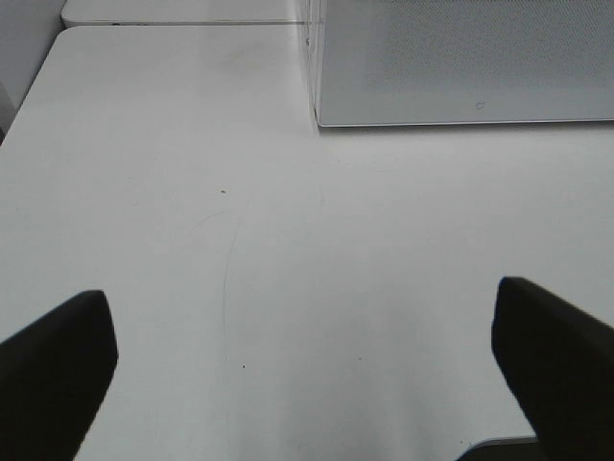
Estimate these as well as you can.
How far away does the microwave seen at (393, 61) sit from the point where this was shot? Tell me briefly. 0.482 m from the camera.
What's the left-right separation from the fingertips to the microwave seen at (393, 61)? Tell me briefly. 0.096 m to the right.
